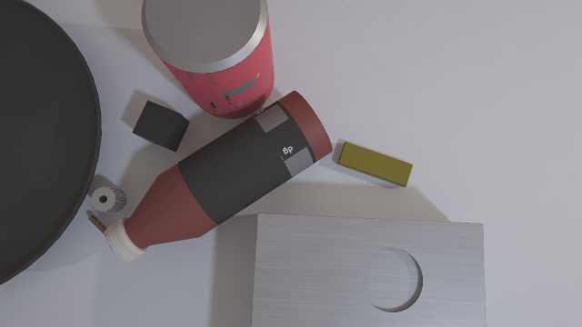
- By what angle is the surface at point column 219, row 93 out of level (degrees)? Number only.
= 90
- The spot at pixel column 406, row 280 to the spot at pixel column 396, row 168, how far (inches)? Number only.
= 3.6
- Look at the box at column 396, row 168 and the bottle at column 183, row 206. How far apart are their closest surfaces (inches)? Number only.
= 0.5
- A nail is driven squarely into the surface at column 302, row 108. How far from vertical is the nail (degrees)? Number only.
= 15
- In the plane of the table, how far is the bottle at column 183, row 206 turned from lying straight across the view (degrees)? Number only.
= 33
